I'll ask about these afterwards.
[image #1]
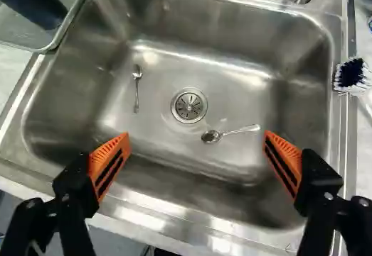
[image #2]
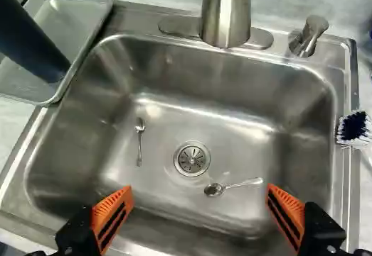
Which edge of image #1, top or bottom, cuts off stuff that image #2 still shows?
top
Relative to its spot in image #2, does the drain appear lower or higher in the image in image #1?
higher
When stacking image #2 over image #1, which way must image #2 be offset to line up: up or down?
up
